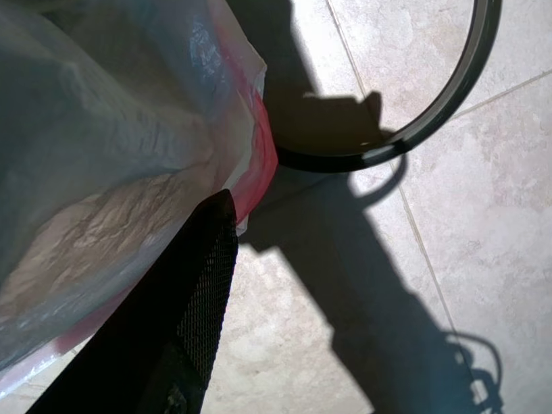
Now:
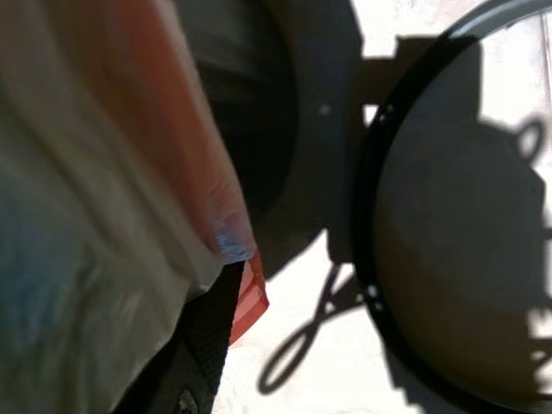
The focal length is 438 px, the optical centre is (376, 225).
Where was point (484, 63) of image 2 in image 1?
out of view
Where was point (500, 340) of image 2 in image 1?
[312, 110]
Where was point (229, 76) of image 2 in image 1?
out of view
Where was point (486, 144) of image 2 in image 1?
out of view
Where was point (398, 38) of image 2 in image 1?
out of view
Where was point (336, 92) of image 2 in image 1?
out of view
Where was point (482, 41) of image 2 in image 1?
out of view
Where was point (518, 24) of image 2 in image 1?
out of view
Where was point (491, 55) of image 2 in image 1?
out of view
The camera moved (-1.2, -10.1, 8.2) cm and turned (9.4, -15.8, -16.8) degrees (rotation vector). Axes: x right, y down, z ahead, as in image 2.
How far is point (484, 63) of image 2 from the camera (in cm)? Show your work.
Same point in image 1: out of view, so can't triangulate
Estimated depth ≈ 22.5 cm
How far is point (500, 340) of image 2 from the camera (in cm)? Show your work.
Same point in image 1: (312, 110)
Lens distortion: small
Corrected for the turn = (312, 110) rotated by (-9.4, 15.8, 16.8) degrees = (457, 188)
Disparity in y = 188 − 340 = -152 px
Pixels from centre = 188 − 225 = -37 px
Depth = (focal length × move down − pixels from centre × move ahead) ÷ disparity = (438 × (-10.1) − (-37) × 8.2) ÷ (-152) = (-4423.8 − (-303.4)) ÷ (-152) = -4120.4 ÷ (-152) = 27.1 cm
